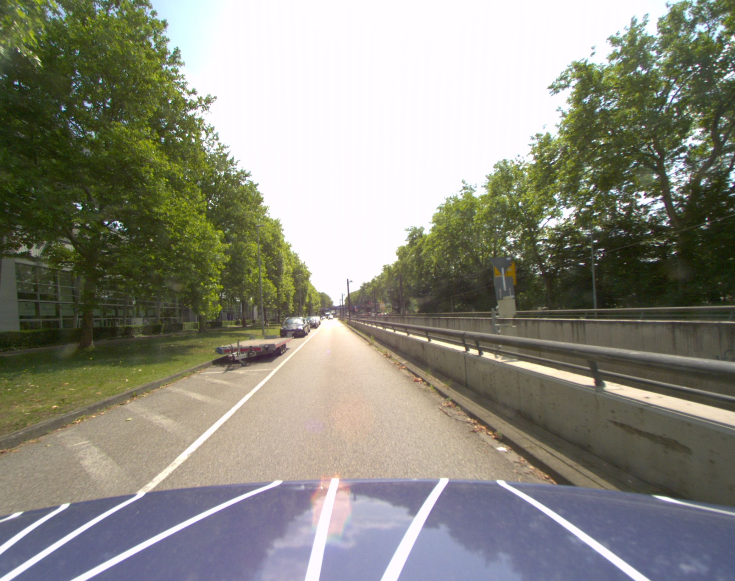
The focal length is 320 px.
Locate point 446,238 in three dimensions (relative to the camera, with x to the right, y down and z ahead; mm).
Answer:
(8590, -5664, 37908)

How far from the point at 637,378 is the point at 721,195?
47.4 ft

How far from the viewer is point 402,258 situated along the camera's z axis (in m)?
79.7

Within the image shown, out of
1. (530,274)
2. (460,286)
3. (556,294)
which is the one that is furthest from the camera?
(460,286)

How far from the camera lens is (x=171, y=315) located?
197ft

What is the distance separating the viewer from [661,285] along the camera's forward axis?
23.1 metres

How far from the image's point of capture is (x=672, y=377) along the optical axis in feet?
34.8

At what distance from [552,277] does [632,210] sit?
7975 mm

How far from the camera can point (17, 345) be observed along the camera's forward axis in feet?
56.4

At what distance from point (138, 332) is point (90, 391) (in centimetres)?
2828

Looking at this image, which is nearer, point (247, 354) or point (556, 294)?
point (247, 354)

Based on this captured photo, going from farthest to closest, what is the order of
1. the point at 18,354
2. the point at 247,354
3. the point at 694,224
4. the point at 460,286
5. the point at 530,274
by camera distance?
1. the point at 460,286
2. the point at 530,274
3. the point at 694,224
4. the point at 18,354
5. the point at 247,354

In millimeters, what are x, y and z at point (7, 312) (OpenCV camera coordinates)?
(-33712, 2001, 26836)

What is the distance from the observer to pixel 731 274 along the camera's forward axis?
64.1 feet

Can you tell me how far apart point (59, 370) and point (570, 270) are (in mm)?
37435

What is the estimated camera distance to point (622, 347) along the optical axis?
12.3 meters

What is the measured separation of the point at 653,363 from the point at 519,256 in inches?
1246

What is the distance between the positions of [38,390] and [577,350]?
1821cm

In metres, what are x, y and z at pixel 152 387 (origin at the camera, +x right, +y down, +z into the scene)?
(-5.15, 2.30, 7.04)

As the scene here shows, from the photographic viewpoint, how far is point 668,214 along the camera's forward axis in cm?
2745

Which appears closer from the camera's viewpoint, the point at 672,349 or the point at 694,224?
the point at 672,349

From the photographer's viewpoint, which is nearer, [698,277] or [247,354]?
[247,354]

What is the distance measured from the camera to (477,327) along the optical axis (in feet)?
77.7
